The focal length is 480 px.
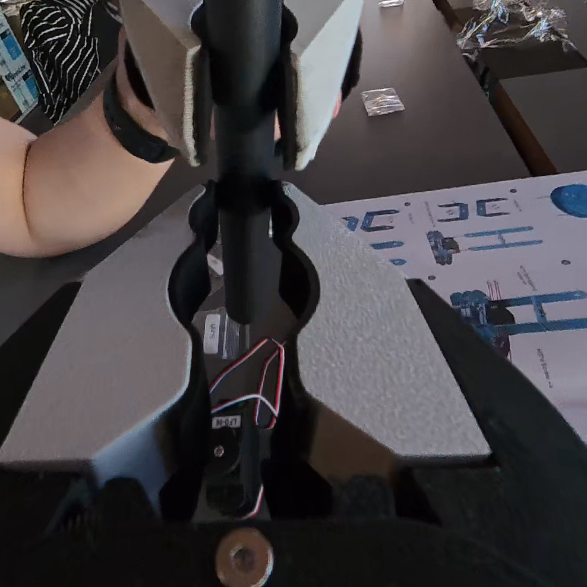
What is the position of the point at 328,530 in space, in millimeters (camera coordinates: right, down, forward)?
(3, 25, 58)

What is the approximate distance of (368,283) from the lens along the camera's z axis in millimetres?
96

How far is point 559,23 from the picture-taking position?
58.7 cm

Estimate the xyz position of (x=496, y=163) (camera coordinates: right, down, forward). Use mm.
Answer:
(179, -124, 434)

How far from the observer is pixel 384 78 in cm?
58.4

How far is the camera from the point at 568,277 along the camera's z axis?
324mm

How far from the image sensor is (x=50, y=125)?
2757 millimetres

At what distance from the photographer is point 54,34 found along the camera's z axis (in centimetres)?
174.7

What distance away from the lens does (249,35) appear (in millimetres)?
98

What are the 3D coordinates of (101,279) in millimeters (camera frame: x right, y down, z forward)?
(-39, -4, 92)

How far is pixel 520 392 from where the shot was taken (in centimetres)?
7.9

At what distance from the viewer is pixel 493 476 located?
0.225 feet
